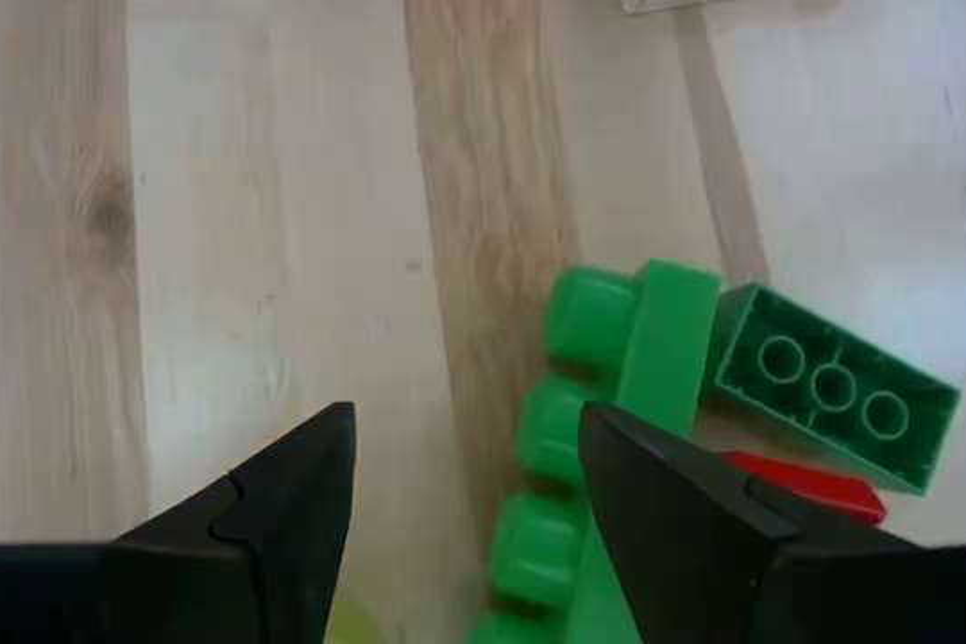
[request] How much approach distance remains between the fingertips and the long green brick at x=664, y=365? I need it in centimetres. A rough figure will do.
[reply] 3 cm
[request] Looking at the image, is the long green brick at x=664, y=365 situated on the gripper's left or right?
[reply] right
